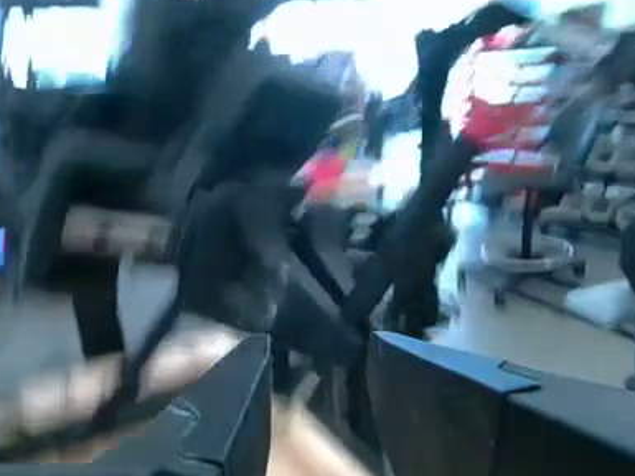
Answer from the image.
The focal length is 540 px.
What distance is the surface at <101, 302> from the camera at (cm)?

21.0 cm.

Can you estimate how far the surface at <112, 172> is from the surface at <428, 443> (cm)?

16.3 cm.

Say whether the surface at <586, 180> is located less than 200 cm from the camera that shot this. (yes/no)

No.

